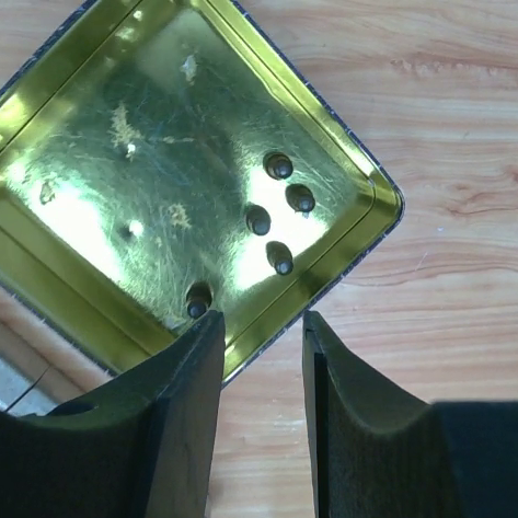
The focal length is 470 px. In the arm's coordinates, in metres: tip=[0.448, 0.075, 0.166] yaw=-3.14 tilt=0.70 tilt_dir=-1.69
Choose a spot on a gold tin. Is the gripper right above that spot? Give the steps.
Gold tin: at (158, 188)
Where the gripper would land: (249, 253)
Error right in the image: about -0.051 m
Error up in the image: about 0.038 m
Image right, in the arm's axes = (cos(yaw), sin(yaw)) = (cos(-3.14), sin(-3.14)) = (-1.000, -0.002)
Image up, in the arm's axes = (-sin(yaw), cos(yaw)) = (0.002, -1.000)
Move = error right * image right + error up * image up = -0.051 * (-1.000, -0.002) + 0.038 * (0.002, -1.000) = (0.051, -0.038) m
New position = tip + move = (0.448, 0.075) + (0.051, -0.038) = (0.499, 0.037) m
Length of the move = sqrt(0.051^2 + (-0.038)^2) = 0.064 m
Lined up (within 0.02 m)? 0.064 >= 0.02, so no
